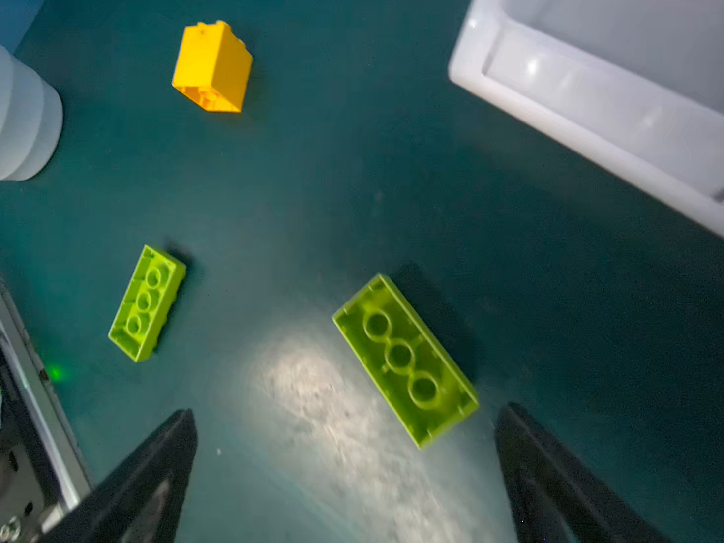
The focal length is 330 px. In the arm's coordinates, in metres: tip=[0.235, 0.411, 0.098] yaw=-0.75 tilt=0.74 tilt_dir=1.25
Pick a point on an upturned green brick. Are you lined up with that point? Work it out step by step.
Upturned green brick: pixel (406, 362)
Going straight down, the gripper lands at: (376, 381)
Offset right in the image ≈ 0.012 m
Offset up in the image ≈ 0.007 m
Image right, in the arm's axes = (cos(yaw), sin(yaw)) = (cos(-0.75), sin(-0.75)) = (0.732, -0.682)
Image up, in the arm's axes = (-sin(yaw), cos(yaw)) = (0.682, 0.732)
Move = offset right × image right + offset up × image up = 0.012 × (0.732, -0.682) + 0.007 × (0.682, 0.732) = (0.014, -0.003) m
Goal = tip + move = (0.235, 0.411) + (0.014, -0.003) = (0.249, 0.408) m
Length of the move = √(0.014² + (-0.003)²) = 0.014 m
Lined up (within 0.02 m)? 0.014 < 0.02, so yes
